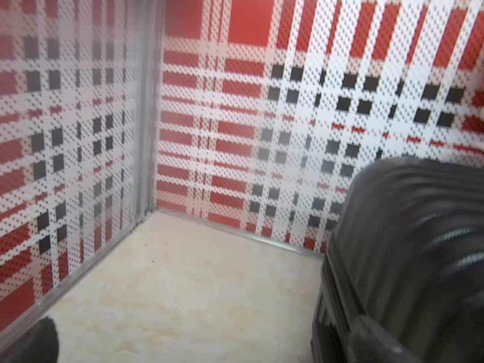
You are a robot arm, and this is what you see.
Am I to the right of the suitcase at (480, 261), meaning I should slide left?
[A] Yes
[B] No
[B] No

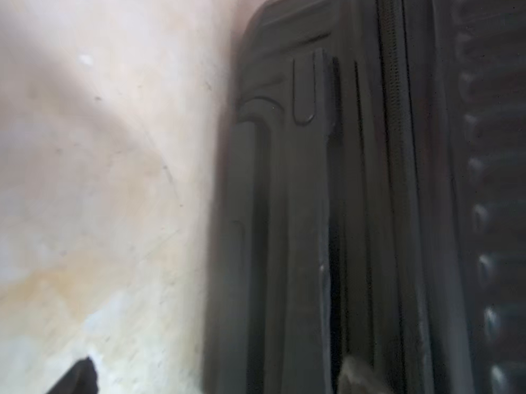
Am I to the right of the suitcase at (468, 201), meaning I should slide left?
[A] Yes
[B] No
[B] No

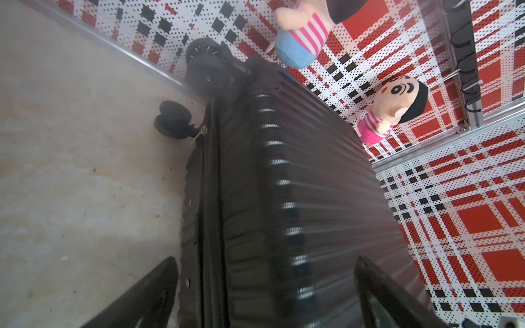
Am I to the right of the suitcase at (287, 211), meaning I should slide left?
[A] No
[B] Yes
[A] No

